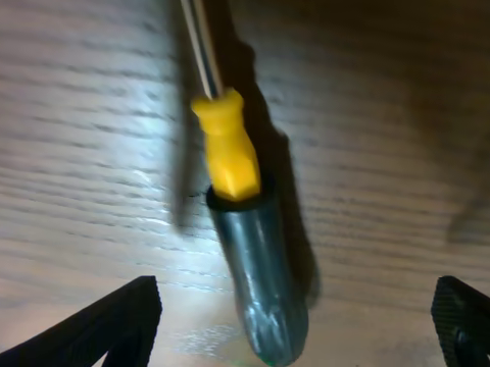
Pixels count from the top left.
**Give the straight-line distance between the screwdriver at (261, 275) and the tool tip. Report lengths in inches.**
0.5 inches away.

